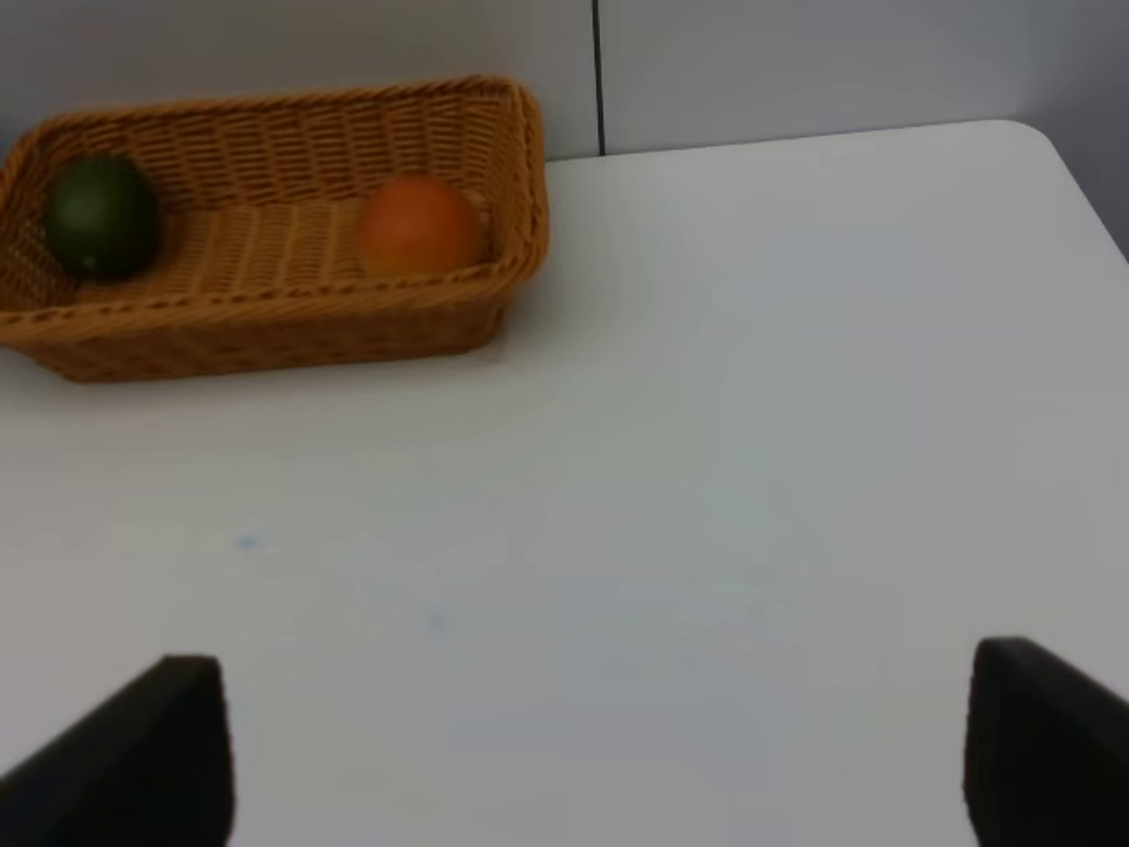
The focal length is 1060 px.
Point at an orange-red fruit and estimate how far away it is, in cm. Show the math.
Location: (420, 224)
Edge pixels: (358, 230), (480, 222)
Size in the image = sqrt((480 - 358)^2 + (230 - 222)^2) = 122 px
Actual size: about 6.3 cm
Distance from the camera = focal length * actual size / size in the image = 1060 * 6.3 / 122 = 54.7 cm
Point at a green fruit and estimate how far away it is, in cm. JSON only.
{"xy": [101, 216], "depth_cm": 56.7}
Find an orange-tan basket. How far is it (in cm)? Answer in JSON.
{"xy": [265, 327], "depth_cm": 50.5}
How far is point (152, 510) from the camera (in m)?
0.498
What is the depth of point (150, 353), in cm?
52.3
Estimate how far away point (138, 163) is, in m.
0.624
